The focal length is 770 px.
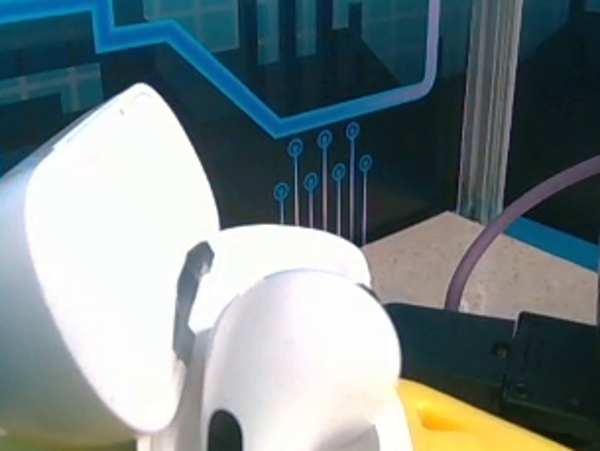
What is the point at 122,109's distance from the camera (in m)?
0.08

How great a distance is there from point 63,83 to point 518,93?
1.666 ft

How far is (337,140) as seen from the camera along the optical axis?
2.448ft

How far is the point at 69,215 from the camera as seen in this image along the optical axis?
54mm

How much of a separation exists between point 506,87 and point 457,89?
5.2 cm

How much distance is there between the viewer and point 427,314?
0.864 ft

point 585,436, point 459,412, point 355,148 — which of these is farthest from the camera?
point 355,148

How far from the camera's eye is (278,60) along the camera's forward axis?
2.190ft

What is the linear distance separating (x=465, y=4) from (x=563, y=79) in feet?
0.42

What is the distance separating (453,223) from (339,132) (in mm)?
191

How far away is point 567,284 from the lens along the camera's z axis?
0.74 meters

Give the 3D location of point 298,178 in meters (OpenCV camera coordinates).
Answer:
(-0.003, -0.046, 0.729)

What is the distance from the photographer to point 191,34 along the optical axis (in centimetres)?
60.1

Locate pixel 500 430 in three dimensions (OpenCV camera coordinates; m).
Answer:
(0.019, 0.019, 0.076)

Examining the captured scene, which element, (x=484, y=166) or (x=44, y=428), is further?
(x=484, y=166)

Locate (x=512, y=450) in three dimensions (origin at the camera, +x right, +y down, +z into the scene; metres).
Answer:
(0.019, 0.020, 0.072)

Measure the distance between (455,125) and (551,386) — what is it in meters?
0.66

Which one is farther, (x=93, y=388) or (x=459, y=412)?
(x=459, y=412)

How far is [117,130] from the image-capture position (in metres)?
0.07

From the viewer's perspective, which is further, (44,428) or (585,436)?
(585,436)

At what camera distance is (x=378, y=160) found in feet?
2.61

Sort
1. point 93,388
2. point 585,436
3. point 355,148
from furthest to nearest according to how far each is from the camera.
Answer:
point 355,148 → point 585,436 → point 93,388

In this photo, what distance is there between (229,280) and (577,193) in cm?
79.8
